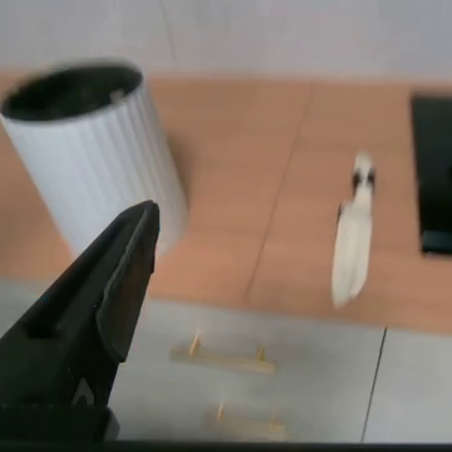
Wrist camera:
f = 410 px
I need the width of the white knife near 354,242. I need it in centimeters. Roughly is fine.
4 centimeters.
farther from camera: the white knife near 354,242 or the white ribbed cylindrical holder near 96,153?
The white knife.
